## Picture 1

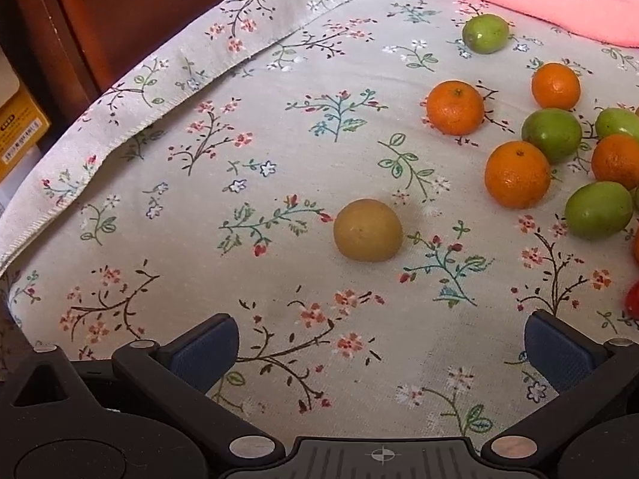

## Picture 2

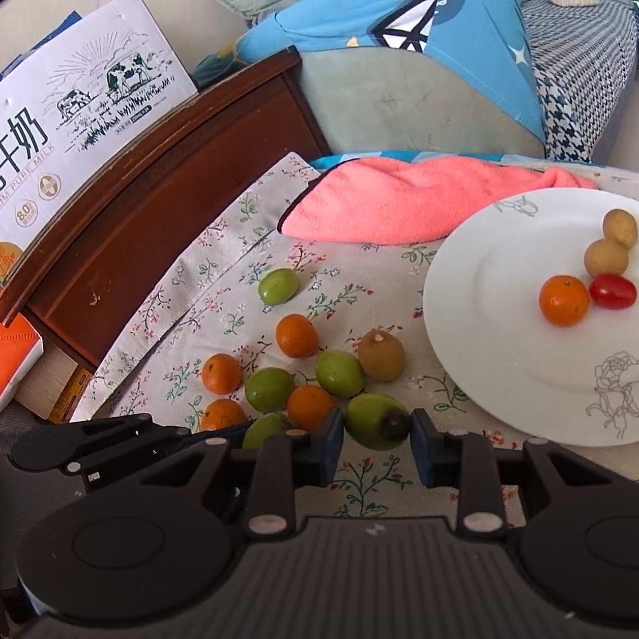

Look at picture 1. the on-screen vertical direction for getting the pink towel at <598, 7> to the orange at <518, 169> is down
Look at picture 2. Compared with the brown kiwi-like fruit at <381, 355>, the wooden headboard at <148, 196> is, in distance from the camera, farther.
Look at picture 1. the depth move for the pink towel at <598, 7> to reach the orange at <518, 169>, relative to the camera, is closer
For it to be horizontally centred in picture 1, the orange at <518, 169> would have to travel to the left.
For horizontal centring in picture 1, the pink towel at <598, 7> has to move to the left.
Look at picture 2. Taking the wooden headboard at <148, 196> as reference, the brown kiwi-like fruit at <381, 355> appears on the right side in the photo.
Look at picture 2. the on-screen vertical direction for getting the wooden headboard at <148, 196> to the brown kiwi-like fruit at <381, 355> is down
